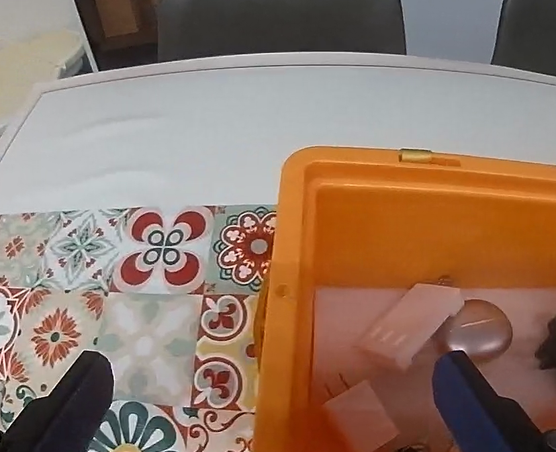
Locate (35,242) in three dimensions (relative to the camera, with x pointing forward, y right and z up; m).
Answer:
(0.398, -0.266, -0.016)

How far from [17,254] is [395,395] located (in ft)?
1.316

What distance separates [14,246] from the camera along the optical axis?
396 millimetres

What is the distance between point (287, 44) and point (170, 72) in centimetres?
18.0

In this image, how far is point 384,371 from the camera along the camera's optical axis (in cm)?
29.2

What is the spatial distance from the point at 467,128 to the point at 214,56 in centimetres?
38.0

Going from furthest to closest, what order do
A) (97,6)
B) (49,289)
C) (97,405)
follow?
(97,6) > (49,289) > (97,405)

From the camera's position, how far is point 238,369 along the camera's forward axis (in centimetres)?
31.0

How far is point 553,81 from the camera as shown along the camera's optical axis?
549 mm

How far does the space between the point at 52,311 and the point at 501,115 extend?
586 millimetres

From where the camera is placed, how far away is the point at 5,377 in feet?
0.999

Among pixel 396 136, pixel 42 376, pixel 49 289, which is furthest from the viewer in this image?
pixel 396 136

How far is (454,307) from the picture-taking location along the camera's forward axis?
287 millimetres

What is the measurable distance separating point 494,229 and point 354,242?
3.97 inches

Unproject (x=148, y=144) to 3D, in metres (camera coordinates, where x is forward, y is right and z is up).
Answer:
(0.479, -0.158, 0.101)

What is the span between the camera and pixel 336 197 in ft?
0.816

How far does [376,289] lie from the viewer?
0.331 m

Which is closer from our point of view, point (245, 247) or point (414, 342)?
point (414, 342)

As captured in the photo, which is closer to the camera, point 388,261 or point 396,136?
point 388,261

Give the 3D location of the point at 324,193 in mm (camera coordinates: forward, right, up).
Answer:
(247, 28, 20)

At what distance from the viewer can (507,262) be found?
288 millimetres

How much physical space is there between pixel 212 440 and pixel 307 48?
21.30 inches

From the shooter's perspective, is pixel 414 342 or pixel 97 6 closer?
pixel 414 342
